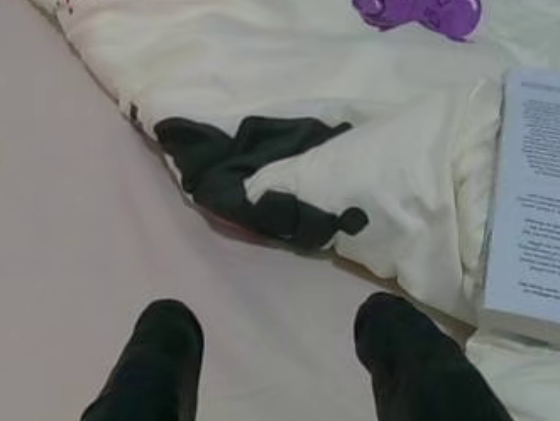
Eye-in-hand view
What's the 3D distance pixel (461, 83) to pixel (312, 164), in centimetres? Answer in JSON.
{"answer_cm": 13.1}

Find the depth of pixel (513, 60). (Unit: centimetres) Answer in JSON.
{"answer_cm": 52.1}

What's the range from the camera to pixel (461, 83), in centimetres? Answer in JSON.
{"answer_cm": 48.9}

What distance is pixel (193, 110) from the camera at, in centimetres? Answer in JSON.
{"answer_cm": 48.9}

